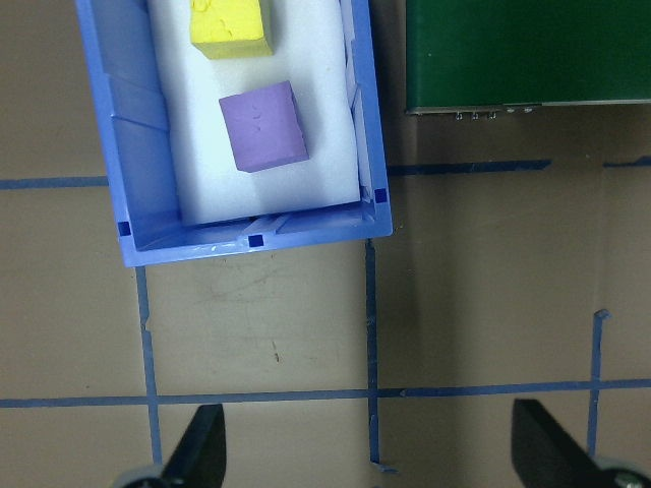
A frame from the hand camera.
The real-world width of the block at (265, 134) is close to 0.058m.
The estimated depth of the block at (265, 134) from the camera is 0.379m.
